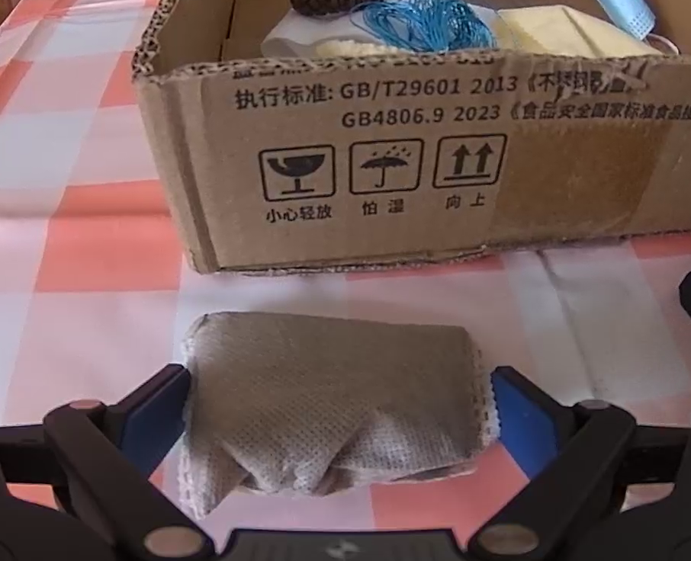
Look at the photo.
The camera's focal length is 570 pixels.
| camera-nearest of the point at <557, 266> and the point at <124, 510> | the point at <124, 510> |
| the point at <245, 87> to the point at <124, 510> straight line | 10 centimetres |
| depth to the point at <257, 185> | 16 centimetres |
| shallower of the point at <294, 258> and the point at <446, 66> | the point at <446, 66> |
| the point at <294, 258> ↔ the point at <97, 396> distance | 8 centimetres |
